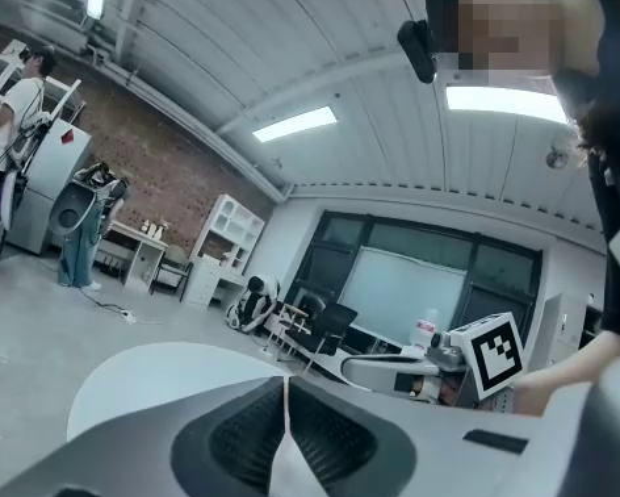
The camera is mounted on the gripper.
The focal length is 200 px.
(1) I want to know how far the point at (189, 107) is from the camera.
Solution: 8.7 ft.
(2) What's the camera's distance to the point at (444, 345)?
Solution: 0.6 ft.
(3) Determine whether the point at (410, 349) is located at a distance greater than 3 ft from the camera.
Solution: Yes.
